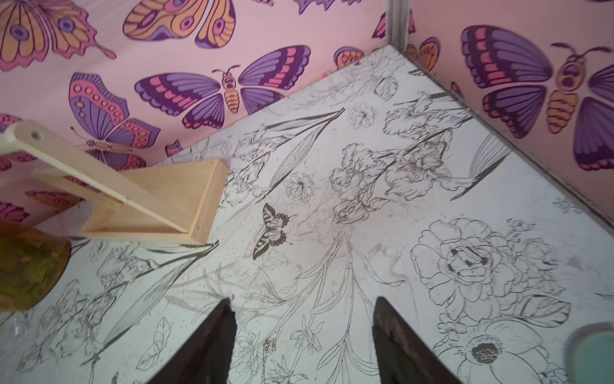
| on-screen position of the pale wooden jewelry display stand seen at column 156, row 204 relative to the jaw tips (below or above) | above |
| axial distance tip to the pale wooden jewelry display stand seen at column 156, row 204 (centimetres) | 21 |
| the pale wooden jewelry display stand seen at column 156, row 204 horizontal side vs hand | left |
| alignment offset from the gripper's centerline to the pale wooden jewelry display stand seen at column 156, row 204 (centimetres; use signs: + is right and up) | -21, -7 |
